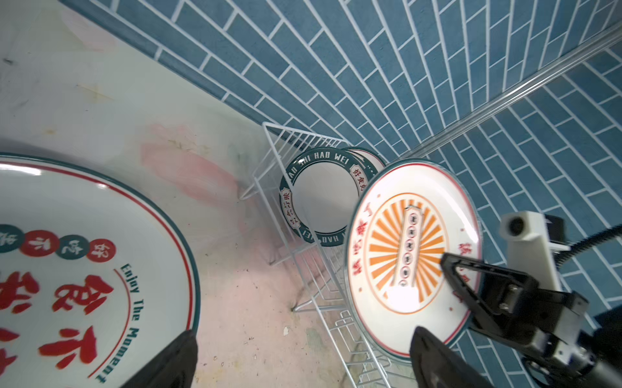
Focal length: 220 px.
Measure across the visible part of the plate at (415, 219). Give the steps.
True size ≈ 16.3 cm
Edges: (391, 356), (431, 163)
Apparent size = √((431 - 391)² + (356 - 163)²) = 197 px
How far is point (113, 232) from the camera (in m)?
0.19
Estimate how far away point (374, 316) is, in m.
0.18
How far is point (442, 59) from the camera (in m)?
0.51
